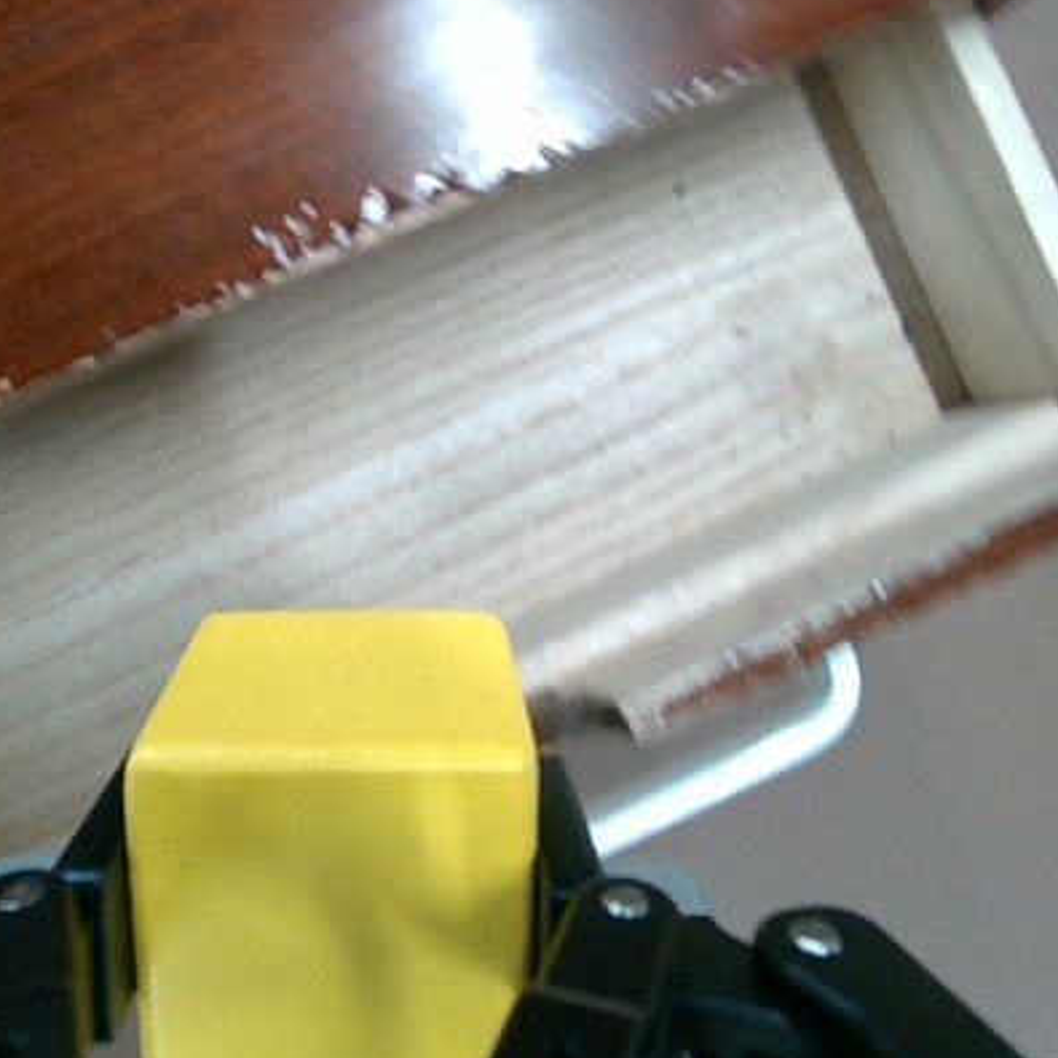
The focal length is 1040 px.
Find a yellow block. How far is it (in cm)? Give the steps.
Position in the image: (336, 778)
Opposite edges: (129, 842), (534, 842)
Span in pixels = 534 - 129 = 405 px
True span ≈ 5.0 cm
Depth = focal length · true span / span in pixels = 1040 · 5.0 / 405 = 12.8 cm
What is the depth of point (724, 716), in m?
0.26
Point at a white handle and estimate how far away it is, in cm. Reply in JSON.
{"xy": [804, 729], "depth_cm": 24.8}
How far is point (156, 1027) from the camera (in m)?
0.13
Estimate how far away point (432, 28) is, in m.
0.19
